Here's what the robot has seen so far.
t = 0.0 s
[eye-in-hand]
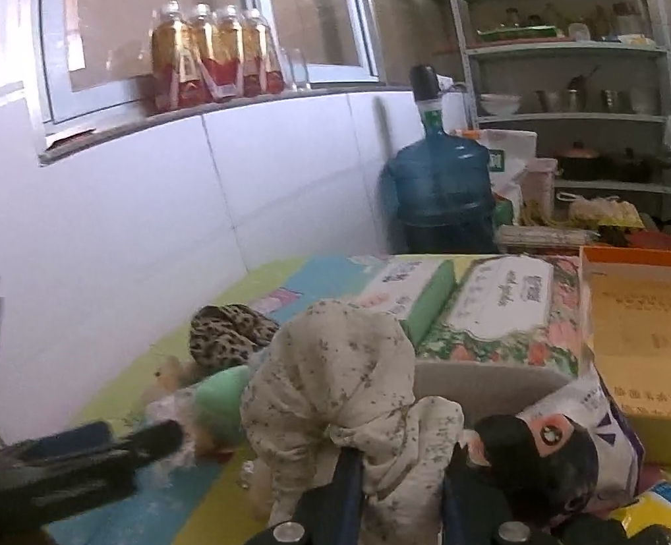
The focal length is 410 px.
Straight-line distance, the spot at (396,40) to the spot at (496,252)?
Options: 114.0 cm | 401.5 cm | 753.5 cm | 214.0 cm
114.0 cm

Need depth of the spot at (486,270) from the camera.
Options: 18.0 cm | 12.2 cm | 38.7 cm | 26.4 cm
26.4 cm

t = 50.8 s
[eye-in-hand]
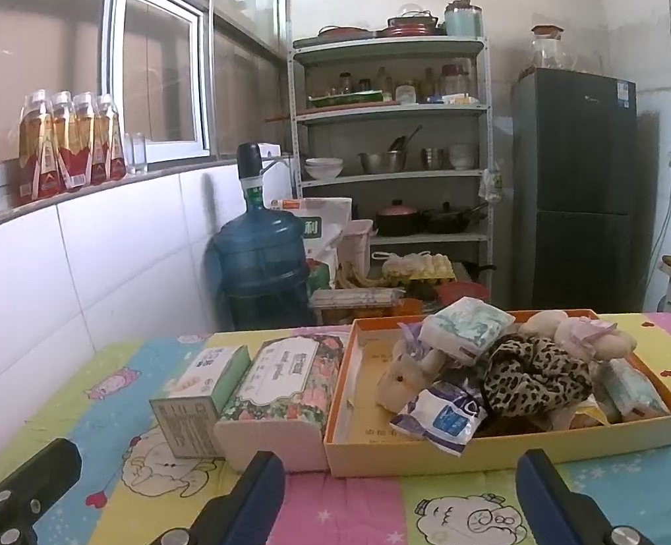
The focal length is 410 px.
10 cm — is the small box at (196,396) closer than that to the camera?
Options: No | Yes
No

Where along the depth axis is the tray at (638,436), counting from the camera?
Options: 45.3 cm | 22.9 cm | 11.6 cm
22.9 cm

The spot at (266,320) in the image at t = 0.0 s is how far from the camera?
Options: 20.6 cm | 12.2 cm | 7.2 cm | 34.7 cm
34.7 cm

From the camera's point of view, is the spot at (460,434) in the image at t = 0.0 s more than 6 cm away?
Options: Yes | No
Yes

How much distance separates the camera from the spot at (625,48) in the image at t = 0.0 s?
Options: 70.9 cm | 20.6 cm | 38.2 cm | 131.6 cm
131.6 cm

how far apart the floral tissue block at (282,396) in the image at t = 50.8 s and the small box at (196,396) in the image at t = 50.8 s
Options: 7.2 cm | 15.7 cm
7.2 cm

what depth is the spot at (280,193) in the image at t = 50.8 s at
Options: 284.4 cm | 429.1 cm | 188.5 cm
188.5 cm

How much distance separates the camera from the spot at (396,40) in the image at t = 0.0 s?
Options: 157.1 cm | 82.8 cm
157.1 cm

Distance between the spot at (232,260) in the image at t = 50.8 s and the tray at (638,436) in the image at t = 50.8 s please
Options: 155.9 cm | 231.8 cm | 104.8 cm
104.8 cm

